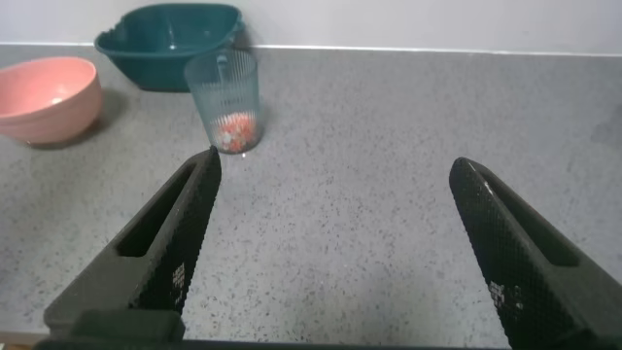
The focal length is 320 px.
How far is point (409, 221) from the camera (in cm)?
34.3
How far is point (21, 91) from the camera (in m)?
0.438
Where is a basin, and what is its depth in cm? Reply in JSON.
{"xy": [170, 44], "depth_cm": 60.2}
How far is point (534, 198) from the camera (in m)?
0.363
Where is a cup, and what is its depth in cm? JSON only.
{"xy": [224, 100], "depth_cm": 35.2}
